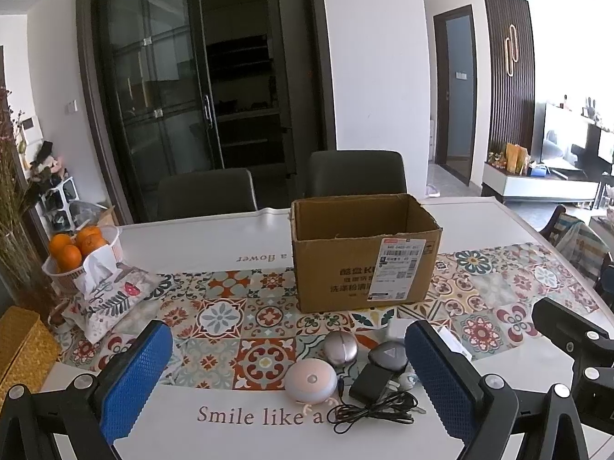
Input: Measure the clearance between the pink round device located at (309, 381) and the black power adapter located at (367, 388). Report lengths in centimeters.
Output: 2.1
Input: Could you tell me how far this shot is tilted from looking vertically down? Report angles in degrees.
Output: 60
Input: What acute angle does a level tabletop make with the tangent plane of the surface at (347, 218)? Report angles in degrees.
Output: 90
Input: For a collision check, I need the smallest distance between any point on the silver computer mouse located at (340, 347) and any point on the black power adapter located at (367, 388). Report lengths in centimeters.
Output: 2.7
